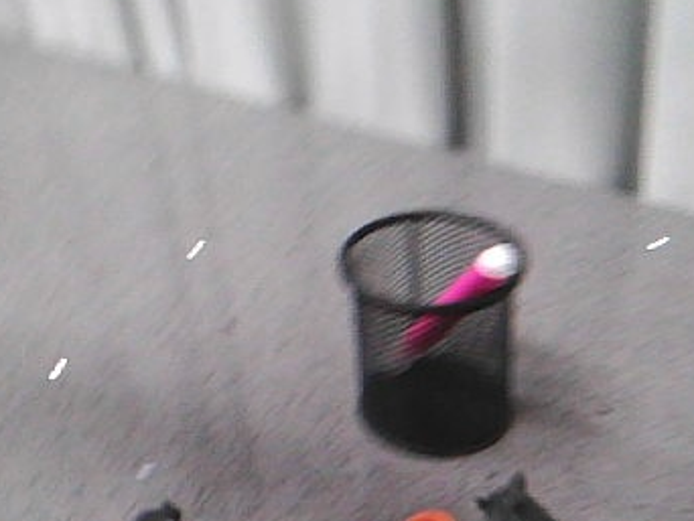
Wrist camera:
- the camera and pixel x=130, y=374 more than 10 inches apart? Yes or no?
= yes
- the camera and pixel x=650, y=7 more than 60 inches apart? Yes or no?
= no
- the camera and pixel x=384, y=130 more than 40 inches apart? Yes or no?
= no
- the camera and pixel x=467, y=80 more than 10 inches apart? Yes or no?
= yes
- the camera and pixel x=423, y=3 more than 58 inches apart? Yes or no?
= no
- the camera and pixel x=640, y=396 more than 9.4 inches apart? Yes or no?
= yes
